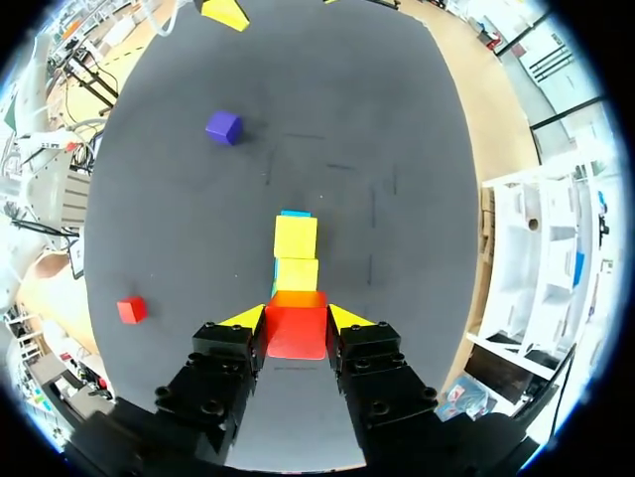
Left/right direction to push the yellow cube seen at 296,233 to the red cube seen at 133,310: left.
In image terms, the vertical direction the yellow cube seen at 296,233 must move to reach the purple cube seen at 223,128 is up.
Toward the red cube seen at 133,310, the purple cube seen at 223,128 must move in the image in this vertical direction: down.
